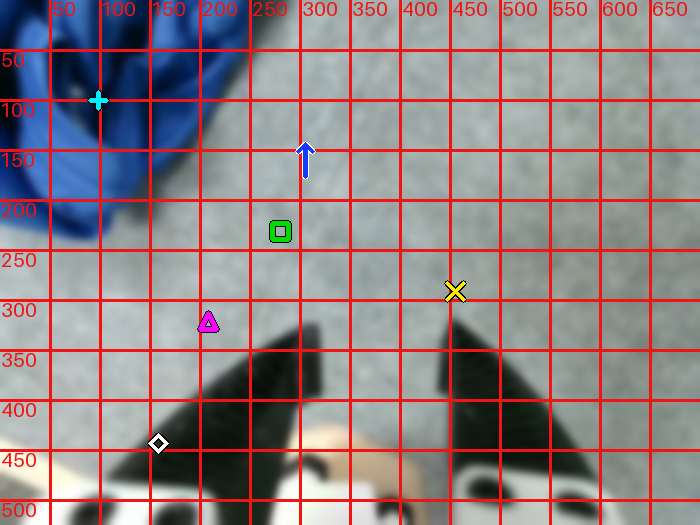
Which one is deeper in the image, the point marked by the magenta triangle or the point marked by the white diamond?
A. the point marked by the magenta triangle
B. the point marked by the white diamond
A
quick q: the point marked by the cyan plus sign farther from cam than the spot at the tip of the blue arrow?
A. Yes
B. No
B
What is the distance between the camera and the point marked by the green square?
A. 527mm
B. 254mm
B
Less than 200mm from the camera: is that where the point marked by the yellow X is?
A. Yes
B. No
B
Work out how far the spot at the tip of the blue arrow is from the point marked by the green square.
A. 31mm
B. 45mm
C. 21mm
B
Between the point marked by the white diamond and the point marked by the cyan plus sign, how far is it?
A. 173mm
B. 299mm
A
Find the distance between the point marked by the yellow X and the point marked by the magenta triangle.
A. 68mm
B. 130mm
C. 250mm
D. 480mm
B
